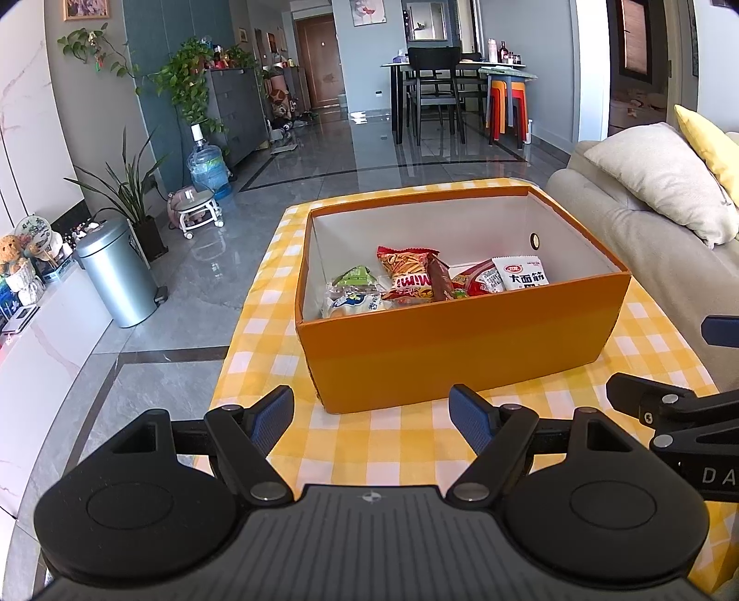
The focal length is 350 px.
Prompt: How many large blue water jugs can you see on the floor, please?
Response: One water jug

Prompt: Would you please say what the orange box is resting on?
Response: A yellow and white checked cloth

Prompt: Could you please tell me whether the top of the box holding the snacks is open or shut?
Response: The top of the box is open.

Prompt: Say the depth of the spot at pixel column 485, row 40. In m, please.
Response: 2.81m

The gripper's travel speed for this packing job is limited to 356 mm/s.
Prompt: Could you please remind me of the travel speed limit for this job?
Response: The travel speed limit is 356 mm/s.

